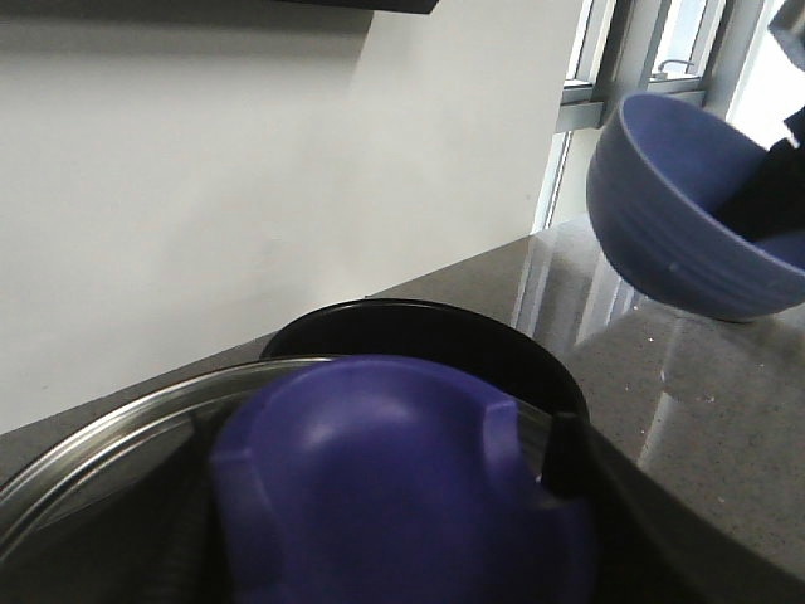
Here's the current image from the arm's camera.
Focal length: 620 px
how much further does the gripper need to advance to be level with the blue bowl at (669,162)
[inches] Approx. 11.5 inches.
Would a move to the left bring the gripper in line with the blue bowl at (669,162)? No.
